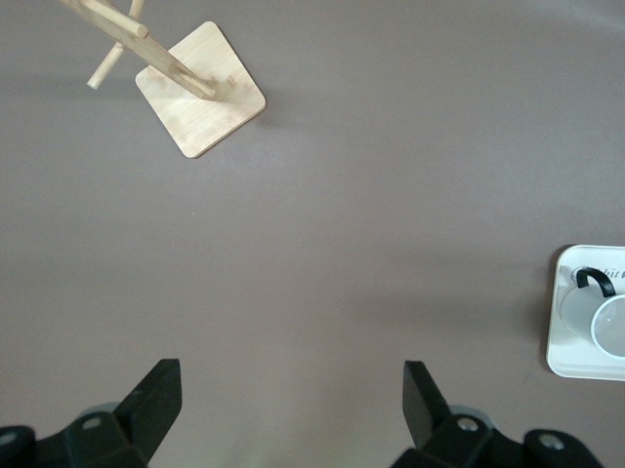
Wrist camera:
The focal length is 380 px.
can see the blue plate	N
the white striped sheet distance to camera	no white striped sheet in view
cup position in the image	(610,324)
